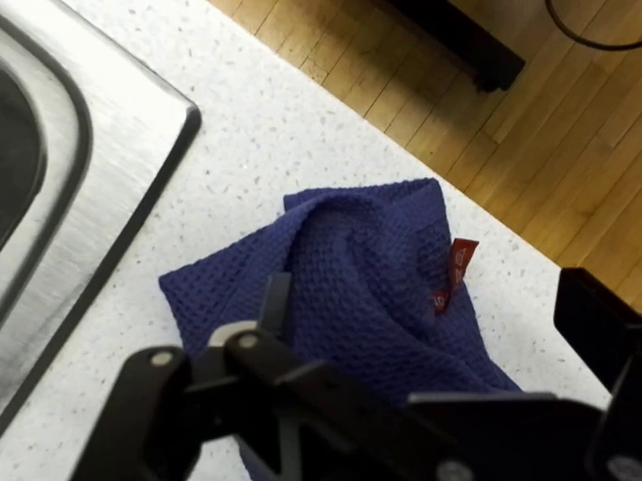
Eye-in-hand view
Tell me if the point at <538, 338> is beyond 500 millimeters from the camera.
No.
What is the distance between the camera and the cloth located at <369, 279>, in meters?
The depth is 0.210 meters.
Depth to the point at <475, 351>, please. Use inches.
9.2 inches.
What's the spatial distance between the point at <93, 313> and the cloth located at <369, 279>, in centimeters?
Approximately 14.3 centimeters.
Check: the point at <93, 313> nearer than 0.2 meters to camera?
No.
